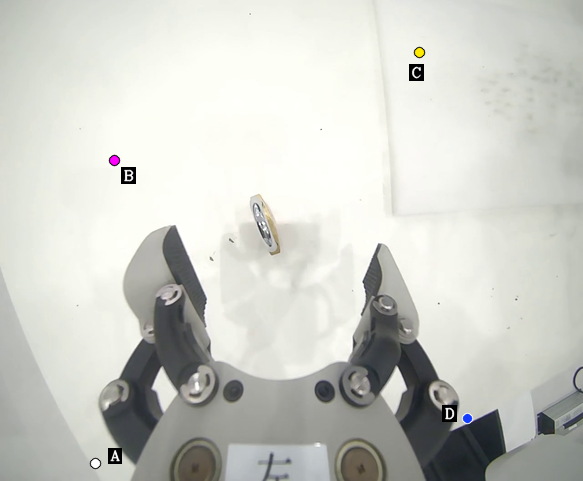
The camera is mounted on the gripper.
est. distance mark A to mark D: 15.7 inches
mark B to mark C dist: 11.3 inches
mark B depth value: 7.3 inches
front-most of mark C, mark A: mark C
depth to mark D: 8.0 inches
